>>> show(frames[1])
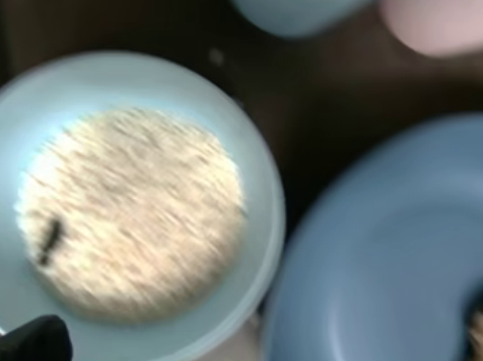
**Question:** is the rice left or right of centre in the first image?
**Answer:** left

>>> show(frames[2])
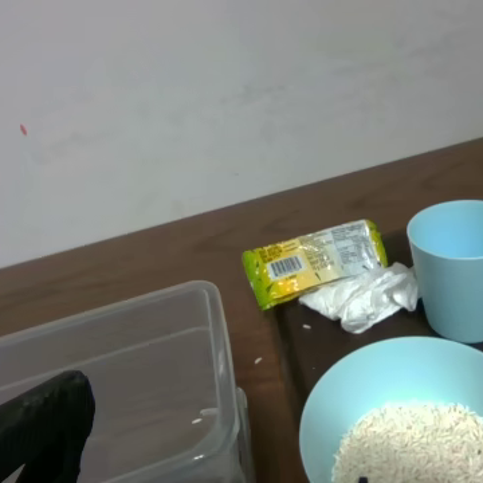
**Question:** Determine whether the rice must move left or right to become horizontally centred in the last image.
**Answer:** left

